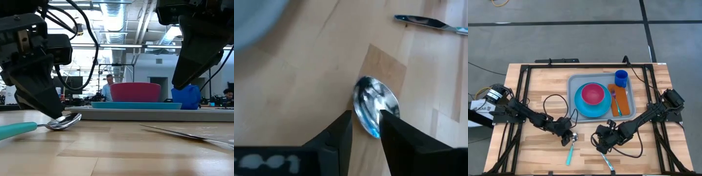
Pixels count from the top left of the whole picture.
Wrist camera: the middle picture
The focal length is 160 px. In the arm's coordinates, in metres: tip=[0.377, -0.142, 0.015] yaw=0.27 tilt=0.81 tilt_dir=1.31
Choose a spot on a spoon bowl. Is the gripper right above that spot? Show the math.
Spoon bowl: at (375, 101)
Going straight down, the gripper lands at: (360, 118)
Error right in the image: about 0.013 m
Error up in the image: about 0.015 m
Image right, in the arm's axes = (cos(yaw), sin(yaw)) = (cos(0.27), sin(0.27)) = (0.964, 0.267)
Image up, in the arm's axes = (-sin(yaw), cos(yaw)) = (-0.267, 0.964)
Move = error right * image right + error up * image up = 0.013 * (0.964, 0.267) + 0.015 * (-0.267, 0.964) = (0.009, 0.018) m
Goal = tip + move = (0.377, -0.142) + (0.009, 0.018) = (0.386, -0.124) m
Length of the move = sqrt(0.009^2 + 0.018^2) = 0.02012 m
Lined up (within 0.02 m)? 0.02012 >= 0.02, so no
